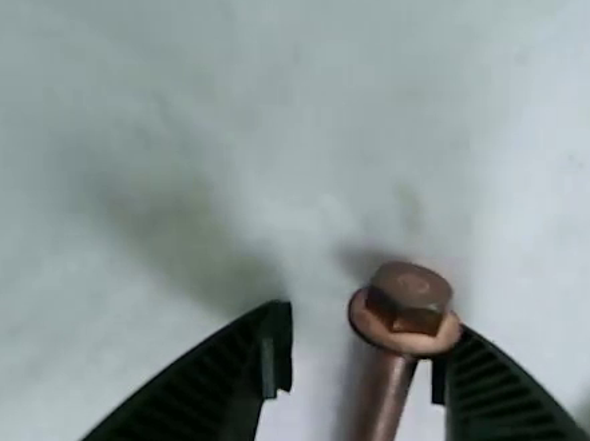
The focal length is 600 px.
the depth at the spot at (125, 360)? Answer in metres. 0.121 m
the depth at the spot at (79, 271)? Answer in metres. 0.114 m
the depth at the spot at (523, 211)? Answer in metres. 0.108 m
the depth at the spot at (482, 142)? Answer in metres. 0.104 m
the depth at the spot at (313, 153)? Answer in metres. 0.107 m
the depth at the spot at (503, 74)? Answer in metres. 0.100 m
Find the distance between the spot at (230, 402) and the spot at (313, 153). Answer in metres. 0.045 m
What's the length of the vector from the spot at (482, 142) to the spot at (79, 271)? Answer in metres. 0.077 m
